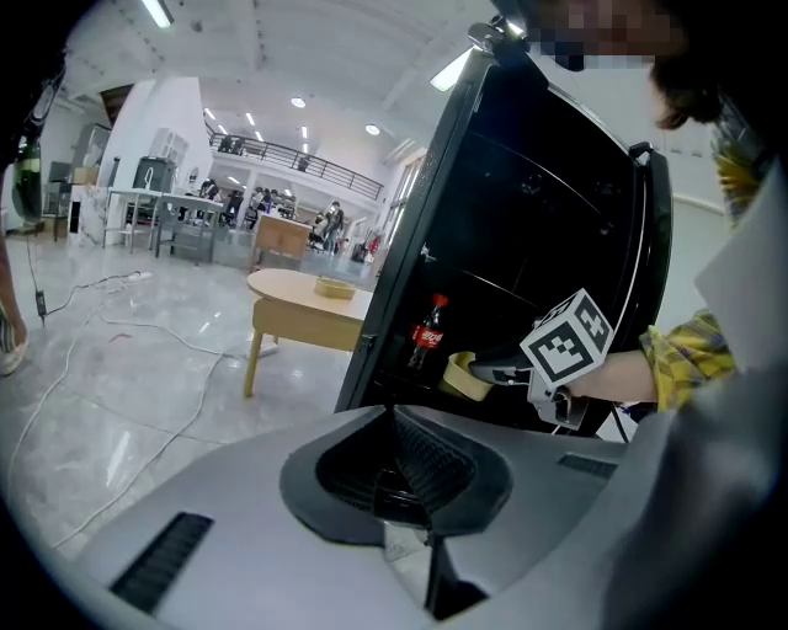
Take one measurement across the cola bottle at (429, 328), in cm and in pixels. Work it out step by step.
True size: about 15.0 cm
Edge pixels: (411, 370), (444, 296)
Size in the image = sqrt((444 - 411)^2 + (370 - 296)^2) = 81 px
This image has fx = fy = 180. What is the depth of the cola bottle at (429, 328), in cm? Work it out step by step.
Depth = focal length * true size / size in the image = 180 * 15.0 / 81 = 33.3 cm
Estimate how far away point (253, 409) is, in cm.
55.4
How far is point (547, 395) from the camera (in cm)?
17.1
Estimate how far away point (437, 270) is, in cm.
29.1
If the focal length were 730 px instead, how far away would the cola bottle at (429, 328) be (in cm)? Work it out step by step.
Depth = focal length * true size / size in the image = 730 * 15.0 / 81 = 135.2 cm
